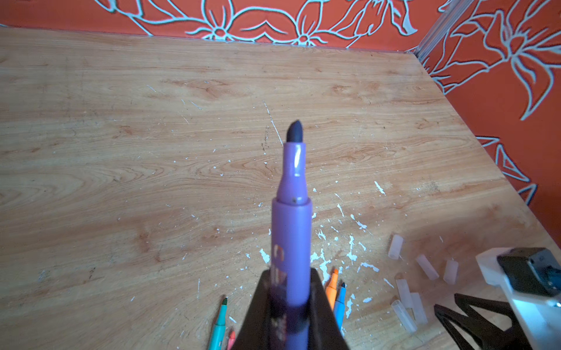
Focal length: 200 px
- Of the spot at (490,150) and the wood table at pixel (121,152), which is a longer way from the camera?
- the spot at (490,150)
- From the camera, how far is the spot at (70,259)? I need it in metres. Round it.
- ~0.24 metres
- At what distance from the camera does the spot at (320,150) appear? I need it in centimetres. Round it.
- ~40 centimetres
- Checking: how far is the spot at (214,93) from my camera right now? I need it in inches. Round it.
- ~16 inches
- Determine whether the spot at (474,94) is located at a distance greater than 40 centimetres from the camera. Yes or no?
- yes
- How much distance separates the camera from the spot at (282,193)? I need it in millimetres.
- ~68 millimetres
